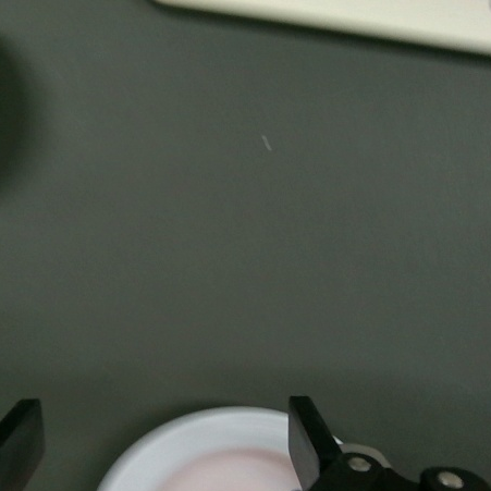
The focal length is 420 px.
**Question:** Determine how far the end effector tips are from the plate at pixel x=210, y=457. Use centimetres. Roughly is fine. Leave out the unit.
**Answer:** 17

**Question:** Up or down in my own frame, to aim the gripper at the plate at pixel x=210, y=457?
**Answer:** down

